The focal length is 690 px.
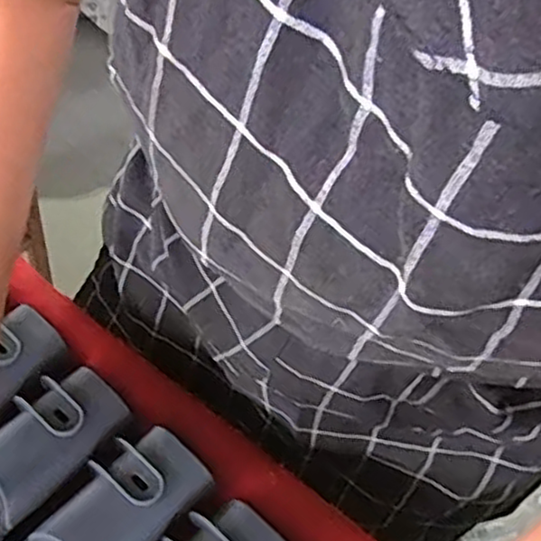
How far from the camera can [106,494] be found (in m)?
0.39

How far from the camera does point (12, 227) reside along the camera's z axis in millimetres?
335

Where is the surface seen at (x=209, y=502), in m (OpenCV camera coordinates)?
(-0.039, 0.148, 0.421)

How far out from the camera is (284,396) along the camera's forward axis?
415mm

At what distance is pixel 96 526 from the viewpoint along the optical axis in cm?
37.4

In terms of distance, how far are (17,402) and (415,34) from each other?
13.78 inches

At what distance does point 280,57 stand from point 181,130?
57 mm

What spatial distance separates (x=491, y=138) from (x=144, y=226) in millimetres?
345

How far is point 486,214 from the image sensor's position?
6.68 inches

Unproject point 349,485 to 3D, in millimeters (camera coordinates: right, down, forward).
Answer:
(56, 160, 508)

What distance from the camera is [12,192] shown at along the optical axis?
1.097 ft

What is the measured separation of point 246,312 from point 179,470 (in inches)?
4.22

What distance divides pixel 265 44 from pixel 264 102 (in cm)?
1.7

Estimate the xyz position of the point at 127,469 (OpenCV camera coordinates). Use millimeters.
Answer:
(-87, 122, 401)

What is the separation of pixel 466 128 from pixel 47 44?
25.4 centimetres

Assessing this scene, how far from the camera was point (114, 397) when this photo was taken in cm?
42.6

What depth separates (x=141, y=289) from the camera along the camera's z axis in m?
0.51

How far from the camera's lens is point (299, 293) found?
0.26 m
